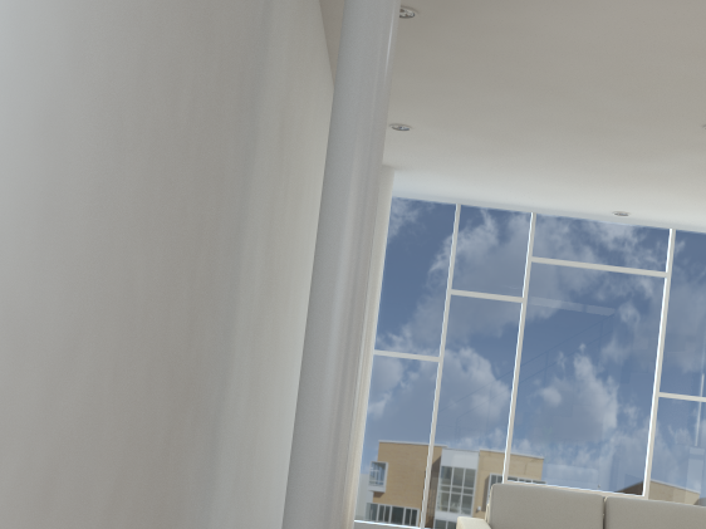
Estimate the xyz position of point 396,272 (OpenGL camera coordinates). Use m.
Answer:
(0.31, -0.06, -7.99)

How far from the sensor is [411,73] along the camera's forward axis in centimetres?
501

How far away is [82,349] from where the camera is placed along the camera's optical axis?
1.52 m

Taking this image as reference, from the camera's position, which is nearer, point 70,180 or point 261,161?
point 70,180

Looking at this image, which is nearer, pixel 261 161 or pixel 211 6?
pixel 211 6

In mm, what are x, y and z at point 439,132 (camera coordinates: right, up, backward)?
(461, 702, -6004)

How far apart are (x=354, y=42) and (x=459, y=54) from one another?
1837 millimetres

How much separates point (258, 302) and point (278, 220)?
0.40m

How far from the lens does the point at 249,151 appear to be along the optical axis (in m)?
2.87

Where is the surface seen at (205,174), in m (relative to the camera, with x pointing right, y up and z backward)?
(-0.30, 0.18, -2.29)

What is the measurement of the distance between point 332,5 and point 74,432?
3021 millimetres

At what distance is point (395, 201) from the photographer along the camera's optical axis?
8.06 meters

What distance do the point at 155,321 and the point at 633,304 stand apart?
6425 mm

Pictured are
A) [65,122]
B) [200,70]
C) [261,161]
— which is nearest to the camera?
[65,122]

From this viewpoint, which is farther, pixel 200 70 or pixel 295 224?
pixel 295 224

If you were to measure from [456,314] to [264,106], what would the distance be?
16.6 ft

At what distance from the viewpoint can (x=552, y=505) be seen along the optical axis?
19.8ft

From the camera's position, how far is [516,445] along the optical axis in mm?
7826

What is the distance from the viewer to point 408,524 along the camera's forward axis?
778 cm

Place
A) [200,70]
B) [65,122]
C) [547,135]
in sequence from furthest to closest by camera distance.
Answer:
1. [547,135]
2. [200,70]
3. [65,122]

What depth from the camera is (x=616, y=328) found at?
311 inches

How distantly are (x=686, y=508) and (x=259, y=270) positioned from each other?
3.70m

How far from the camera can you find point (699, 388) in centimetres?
784
